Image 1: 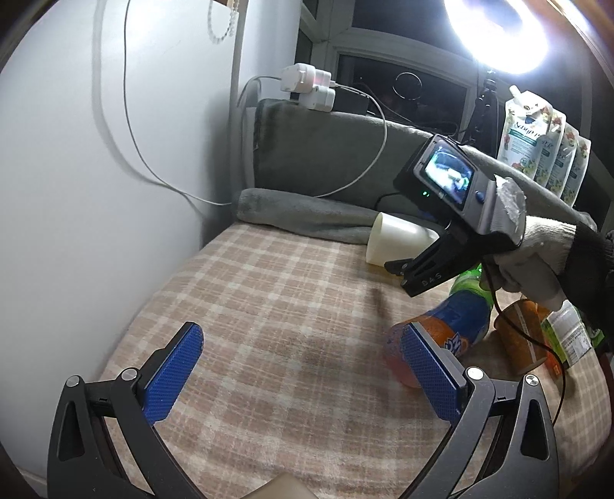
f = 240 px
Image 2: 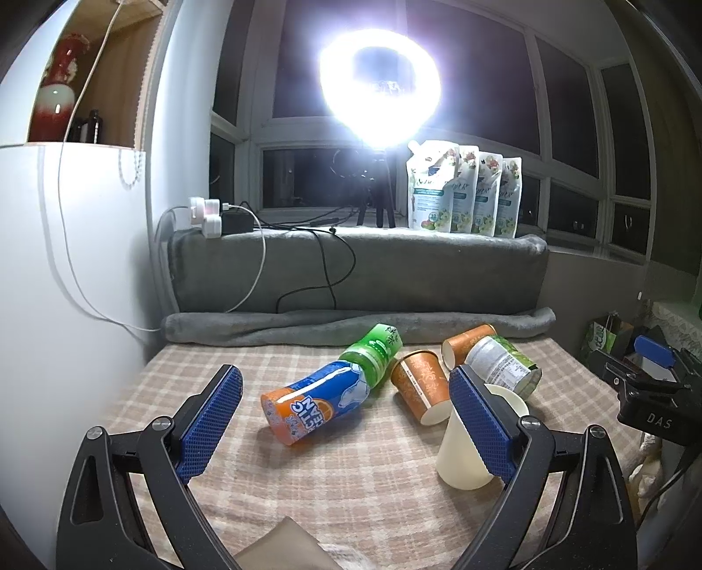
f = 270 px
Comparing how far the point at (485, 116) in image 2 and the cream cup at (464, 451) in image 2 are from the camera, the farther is the point at (485, 116) in image 2.
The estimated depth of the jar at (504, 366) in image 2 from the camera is 293 mm.
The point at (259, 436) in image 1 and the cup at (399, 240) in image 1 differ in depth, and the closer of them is the point at (259, 436) in image 1.
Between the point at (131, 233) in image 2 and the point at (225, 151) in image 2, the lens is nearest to the point at (131, 233) in image 2.
